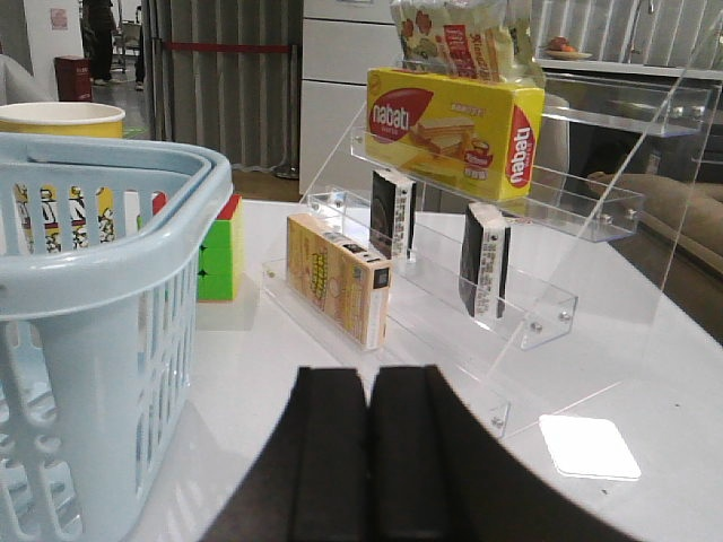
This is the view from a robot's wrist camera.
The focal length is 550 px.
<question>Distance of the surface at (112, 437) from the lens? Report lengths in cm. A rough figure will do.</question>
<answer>26</answer>
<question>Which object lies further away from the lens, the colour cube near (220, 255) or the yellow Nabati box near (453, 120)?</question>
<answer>colour cube</answer>
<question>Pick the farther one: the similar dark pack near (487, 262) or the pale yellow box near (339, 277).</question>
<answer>pale yellow box</answer>
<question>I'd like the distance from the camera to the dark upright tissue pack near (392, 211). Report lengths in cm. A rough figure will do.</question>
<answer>50</answer>
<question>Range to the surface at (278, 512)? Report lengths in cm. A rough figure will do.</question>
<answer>7</answer>
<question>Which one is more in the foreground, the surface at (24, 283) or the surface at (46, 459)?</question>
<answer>surface at (24, 283)</answer>
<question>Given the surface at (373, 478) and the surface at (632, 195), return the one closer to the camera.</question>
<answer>surface at (373, 478)</answer>
